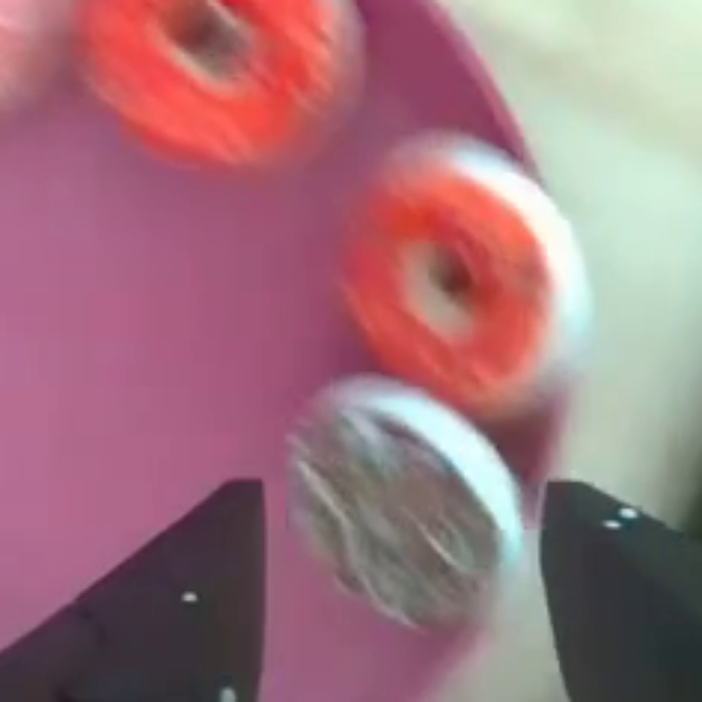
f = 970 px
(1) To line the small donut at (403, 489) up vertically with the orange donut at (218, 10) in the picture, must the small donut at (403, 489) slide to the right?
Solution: no
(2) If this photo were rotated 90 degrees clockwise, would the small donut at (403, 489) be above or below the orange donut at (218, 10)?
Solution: below
